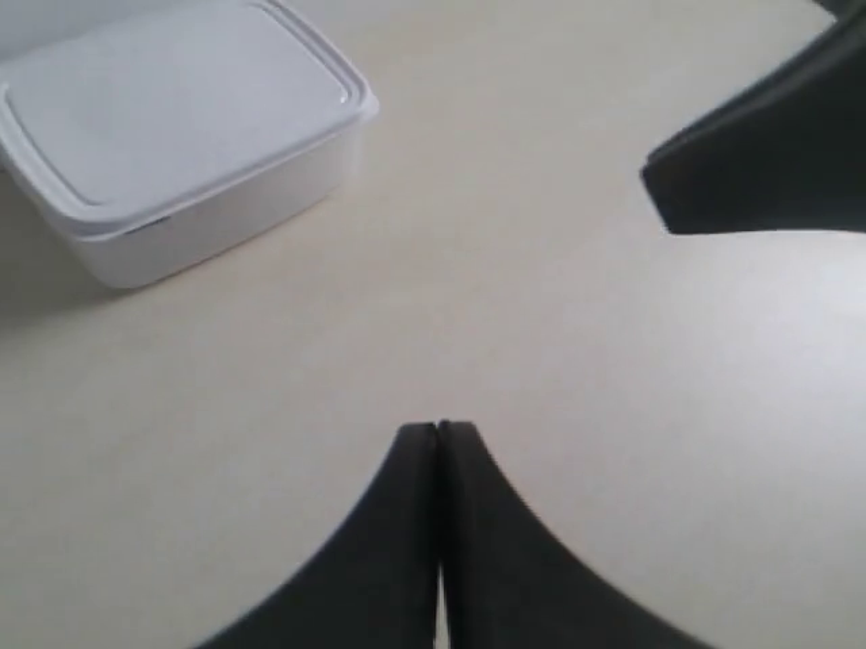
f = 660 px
To land the fingertips on the container located at (176,129), translate the gripper 132mm left, 31mm up and 251mm forward.
